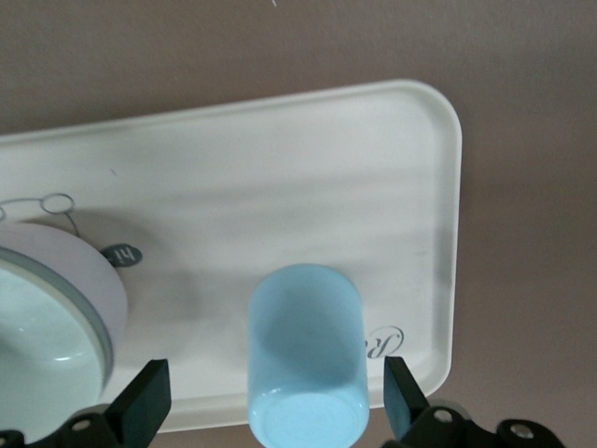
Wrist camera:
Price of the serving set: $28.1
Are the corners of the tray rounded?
Yes, the tray's visible corners are rounded.
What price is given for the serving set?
$28.1
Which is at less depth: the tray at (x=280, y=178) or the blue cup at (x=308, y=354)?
The blue cup is nearer the lens.
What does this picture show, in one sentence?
It shows a gripper's view of a pale blue cup and a round container at a white tray on a brownish surface.
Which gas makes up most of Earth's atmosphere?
Nitrogen
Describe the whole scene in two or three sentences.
A white tray with rounded corners and some dark printed designs rests on a plain brownish surface. A light blue cup and a rounded container with a pale interior are seen at the tray. Two black gripper fingers reach in from the bottom edge of the picture.
